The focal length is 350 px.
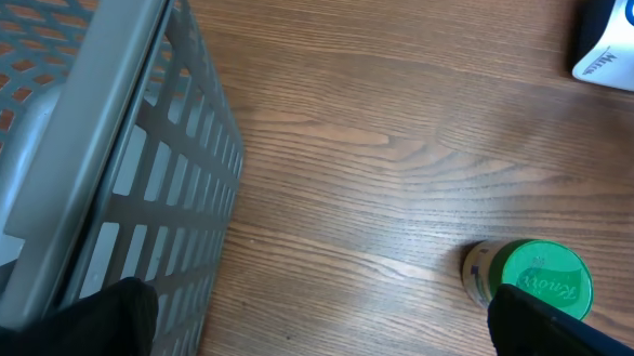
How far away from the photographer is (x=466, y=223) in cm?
34.7

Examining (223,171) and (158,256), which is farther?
(223,171)

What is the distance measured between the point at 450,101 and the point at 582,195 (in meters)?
0.160

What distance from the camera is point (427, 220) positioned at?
349 mm

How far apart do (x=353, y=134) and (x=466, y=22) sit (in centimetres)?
18.3

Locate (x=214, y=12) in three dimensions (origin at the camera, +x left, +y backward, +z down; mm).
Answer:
(118, -403, -191)

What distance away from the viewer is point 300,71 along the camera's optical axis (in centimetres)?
38.4

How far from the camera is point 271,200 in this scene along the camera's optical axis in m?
0.360

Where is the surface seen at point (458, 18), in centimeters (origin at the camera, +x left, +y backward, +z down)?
(-15.8, -38.8, -17.8)

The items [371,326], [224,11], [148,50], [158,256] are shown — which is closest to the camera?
[148,50]

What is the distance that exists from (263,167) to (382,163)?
0.404 ft

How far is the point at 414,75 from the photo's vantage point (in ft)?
1.241

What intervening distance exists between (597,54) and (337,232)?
0.301m

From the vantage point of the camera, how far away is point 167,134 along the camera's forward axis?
15.4cm

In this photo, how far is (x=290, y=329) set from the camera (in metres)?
0.337

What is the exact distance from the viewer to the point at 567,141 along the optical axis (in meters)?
0.357

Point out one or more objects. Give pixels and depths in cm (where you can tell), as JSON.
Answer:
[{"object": "jar", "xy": [539, 277], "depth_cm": 25.6}, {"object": "grey mesh basket", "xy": [79, 142]}]

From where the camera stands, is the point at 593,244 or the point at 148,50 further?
the point at 593,244
